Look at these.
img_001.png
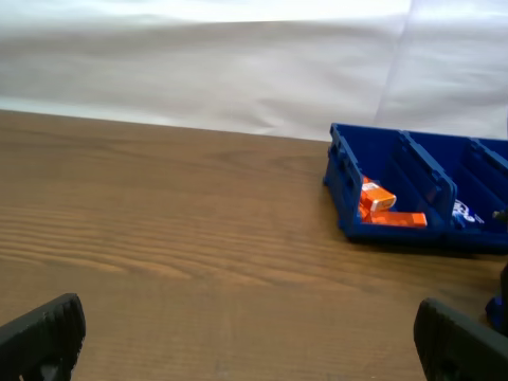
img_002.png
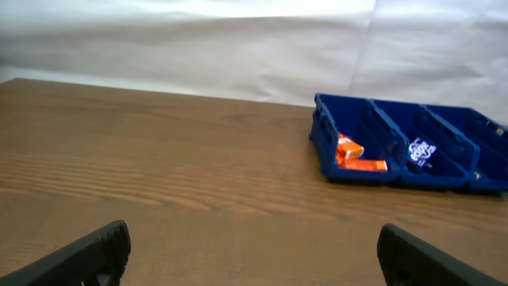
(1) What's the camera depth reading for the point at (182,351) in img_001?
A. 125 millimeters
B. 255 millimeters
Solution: B
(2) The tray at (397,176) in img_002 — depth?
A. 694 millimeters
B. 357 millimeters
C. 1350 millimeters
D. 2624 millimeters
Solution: B
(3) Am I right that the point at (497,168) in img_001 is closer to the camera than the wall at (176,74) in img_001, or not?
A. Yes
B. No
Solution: A
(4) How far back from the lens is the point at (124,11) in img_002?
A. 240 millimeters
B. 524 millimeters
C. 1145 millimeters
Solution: B
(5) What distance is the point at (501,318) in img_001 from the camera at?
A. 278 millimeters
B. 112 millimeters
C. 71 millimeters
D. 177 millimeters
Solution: A
